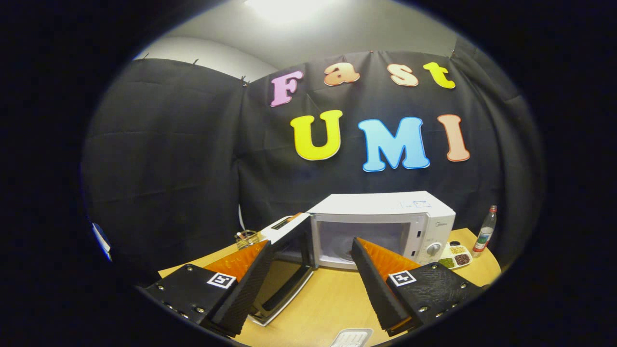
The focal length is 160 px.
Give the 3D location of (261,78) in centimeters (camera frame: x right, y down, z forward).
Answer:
(-44.4, -99.8, 103.6)

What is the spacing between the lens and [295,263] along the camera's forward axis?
0.359 m

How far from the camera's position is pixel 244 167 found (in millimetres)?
1052

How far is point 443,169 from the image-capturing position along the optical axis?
0.583 metres

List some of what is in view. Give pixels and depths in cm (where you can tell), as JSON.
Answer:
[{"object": "white microwave", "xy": [385, 212], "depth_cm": 35.1}, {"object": "wire basket", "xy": [247, 237]}, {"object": "upright clear bottle", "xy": [484, 231]}, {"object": "wooden table", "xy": [332, 299]}]

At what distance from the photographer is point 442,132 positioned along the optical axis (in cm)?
57.5

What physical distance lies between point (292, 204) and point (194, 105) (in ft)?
3.330

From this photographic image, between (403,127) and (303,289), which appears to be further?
(403,127)

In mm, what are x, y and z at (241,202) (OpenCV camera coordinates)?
(-538, 195, 1088)

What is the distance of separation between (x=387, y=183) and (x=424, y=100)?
0.598 meters

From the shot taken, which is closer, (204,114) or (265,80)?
(204,114)

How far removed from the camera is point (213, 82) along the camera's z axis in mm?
801

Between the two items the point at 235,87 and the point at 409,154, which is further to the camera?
the point at 235,87

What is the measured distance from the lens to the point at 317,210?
43.6 centimetres

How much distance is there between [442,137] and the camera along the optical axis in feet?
1.891

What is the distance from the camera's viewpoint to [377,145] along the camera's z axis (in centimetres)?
73.3

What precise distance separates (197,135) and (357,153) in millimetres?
975

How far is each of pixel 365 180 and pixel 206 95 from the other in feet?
4.064
